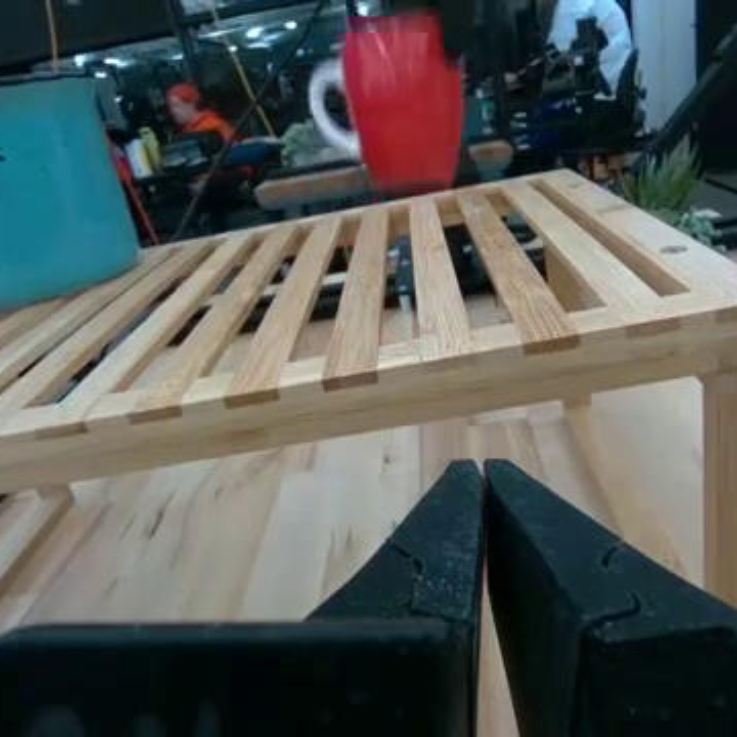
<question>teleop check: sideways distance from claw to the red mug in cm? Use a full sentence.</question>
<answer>I need to move sideways to line up with the red mug, and the move is 2.6 centimetres to the left.</answer>
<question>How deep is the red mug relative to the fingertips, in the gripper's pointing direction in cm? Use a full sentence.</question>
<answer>The axial distance from the jaws to the red mug is 40.1 centimetres.</answer>
